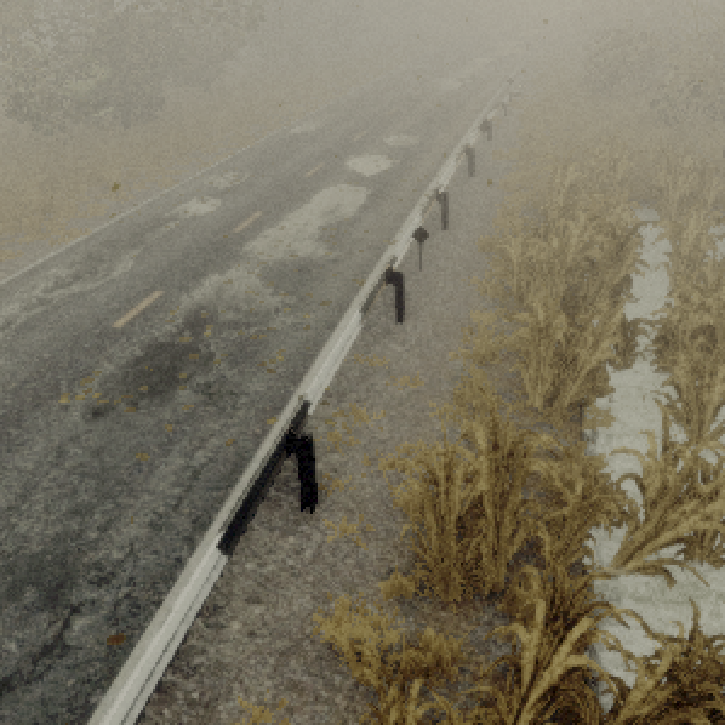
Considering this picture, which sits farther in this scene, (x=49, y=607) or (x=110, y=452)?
(x=110, y=452)

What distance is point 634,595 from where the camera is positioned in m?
8.59

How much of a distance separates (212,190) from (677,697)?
57.0 ft

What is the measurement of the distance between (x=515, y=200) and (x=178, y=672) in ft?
45.6

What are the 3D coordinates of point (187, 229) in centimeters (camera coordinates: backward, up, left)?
(-1748, 315, 405)

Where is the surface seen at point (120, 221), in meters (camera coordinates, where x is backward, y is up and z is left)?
(-18.38, 3.50, 5.94)

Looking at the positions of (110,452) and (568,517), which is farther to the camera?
(110,452)

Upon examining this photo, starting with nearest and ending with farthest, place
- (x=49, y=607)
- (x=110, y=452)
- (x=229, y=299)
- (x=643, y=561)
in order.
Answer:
1. (x=49, y=607)
2. (x=643, y=561)
3. (x=110, y=452)
4. (x=229, y=299)

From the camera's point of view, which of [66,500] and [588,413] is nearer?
[66,500]

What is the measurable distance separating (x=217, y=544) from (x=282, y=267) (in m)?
8.72

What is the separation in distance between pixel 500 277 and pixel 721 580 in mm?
6555

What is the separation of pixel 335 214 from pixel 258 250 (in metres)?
2.96

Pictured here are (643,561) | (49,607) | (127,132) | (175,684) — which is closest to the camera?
(175,684)

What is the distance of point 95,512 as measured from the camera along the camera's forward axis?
344 inches

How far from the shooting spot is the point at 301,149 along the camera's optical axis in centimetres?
2483

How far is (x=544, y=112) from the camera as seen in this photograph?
2939 centimetres

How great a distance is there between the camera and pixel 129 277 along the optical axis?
1484 cm

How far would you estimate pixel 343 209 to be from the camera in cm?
1854

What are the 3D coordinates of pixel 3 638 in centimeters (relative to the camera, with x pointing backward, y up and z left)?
(-727, -236, 319)

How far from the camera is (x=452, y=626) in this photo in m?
7.64

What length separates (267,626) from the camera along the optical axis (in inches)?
302

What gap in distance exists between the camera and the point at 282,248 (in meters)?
16.1

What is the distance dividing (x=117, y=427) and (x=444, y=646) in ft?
17.0
